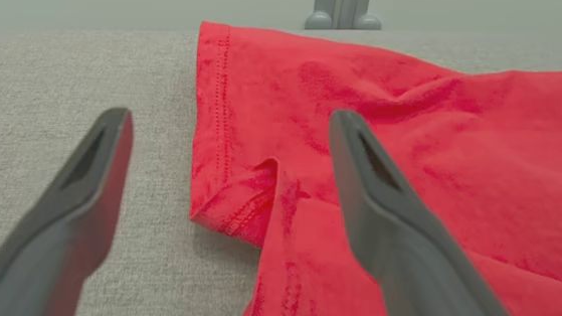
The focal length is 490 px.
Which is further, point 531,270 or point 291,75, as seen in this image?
point 291,75

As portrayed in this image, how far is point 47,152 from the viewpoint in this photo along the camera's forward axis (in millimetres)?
251

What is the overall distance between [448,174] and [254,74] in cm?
10.6

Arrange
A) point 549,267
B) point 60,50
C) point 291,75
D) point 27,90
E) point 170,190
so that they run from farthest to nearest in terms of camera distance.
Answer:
point 60,50 > point 27,90 > point 291,75 > point 170,190 > point 549,267

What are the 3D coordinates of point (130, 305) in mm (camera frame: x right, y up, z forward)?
(-59, -58, 193)

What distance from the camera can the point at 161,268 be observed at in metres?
0.206

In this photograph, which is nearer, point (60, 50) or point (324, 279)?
point (324, 279)

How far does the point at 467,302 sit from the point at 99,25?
0.707 meters

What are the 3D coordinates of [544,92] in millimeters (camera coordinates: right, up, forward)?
(153, 40, 305)

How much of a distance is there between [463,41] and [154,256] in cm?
30.5

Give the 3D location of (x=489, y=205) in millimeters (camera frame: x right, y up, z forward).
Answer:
(90, -20, 233)

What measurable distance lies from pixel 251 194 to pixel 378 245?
11.8 centimetres

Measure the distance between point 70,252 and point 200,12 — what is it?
0.659 metres

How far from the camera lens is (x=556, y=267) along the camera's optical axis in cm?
21.3

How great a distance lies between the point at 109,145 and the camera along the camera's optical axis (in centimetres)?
8.9

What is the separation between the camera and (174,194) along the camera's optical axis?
0.236 meters

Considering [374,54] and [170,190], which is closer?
[170,190]

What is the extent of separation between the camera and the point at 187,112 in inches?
11.30

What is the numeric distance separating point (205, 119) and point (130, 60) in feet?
0.391

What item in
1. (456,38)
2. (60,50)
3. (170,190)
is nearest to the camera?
(170,190)

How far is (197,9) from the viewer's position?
0.684 metres

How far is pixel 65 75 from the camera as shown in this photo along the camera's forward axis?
0.311 m

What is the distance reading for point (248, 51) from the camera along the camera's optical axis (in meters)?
0.266
